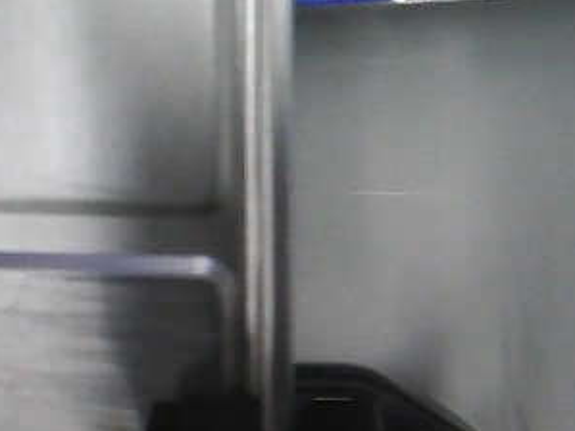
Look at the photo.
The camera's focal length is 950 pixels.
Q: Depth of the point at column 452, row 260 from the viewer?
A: approx. 1012 mm
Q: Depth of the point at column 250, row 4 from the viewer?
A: approx. 126 mm
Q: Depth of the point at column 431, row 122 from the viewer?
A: approx. 996 mm
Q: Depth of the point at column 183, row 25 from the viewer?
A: approx. 127 mm
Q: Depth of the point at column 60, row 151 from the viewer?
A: approx. 129 mm
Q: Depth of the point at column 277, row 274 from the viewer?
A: approx. 129 mm
